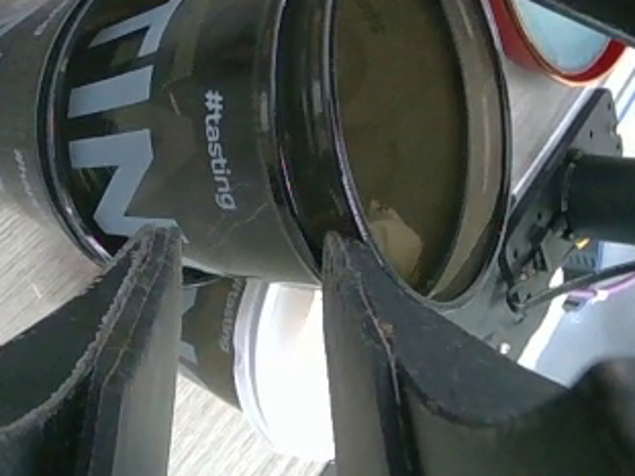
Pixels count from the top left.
Figure out whether the surface at column 486, row 188 or the surface at column 556, row 233 is nearer the camera.
surface at column 486, row 188
the camera and the surface at column 3, row 135 more than 41 centimetres apart? True or false?
False
Work out how far the surface at column 176, row 39 is from the camera's viewpoint. Give it in centimetres.
16.8
Give me the direct distance from the surface at column 266, row 70 to the surface at column 11, row 146. Give it in centimetres.
9.5
